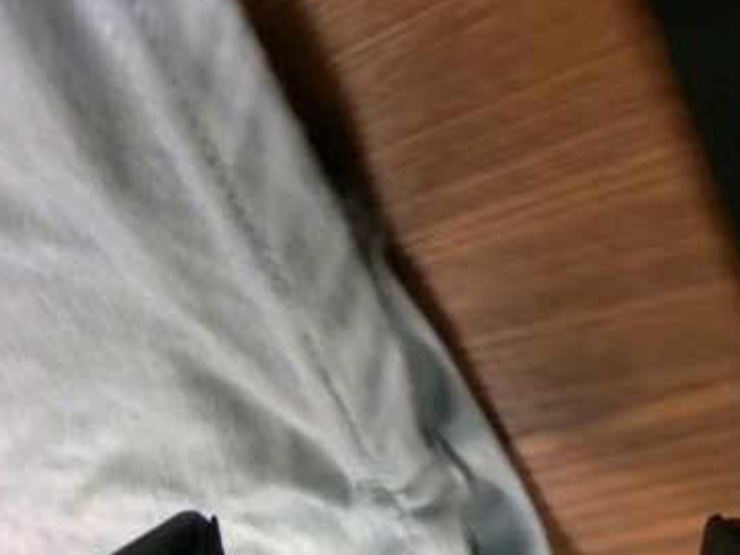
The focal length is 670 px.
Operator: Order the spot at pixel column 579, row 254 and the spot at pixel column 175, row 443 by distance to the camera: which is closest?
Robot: spot at pixel column 579, row 254
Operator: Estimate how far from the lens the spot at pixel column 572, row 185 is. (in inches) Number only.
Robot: 4.0
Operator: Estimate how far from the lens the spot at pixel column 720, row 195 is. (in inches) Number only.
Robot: 3.7
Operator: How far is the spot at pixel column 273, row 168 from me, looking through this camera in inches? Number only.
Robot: 4.7
